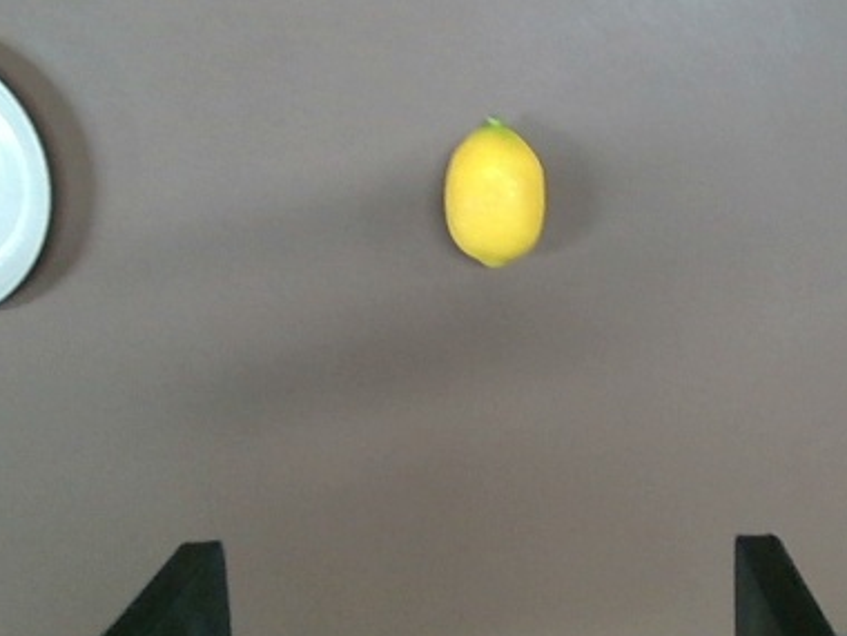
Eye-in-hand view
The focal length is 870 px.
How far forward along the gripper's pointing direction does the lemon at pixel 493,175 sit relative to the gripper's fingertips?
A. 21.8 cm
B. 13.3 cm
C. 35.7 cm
C. 35.7 cm
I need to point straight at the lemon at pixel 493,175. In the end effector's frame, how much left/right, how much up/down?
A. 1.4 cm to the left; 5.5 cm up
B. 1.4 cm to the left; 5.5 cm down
A. 1.4 cm to the left; 5.5 cm up
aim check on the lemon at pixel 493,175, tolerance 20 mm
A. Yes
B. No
B. No
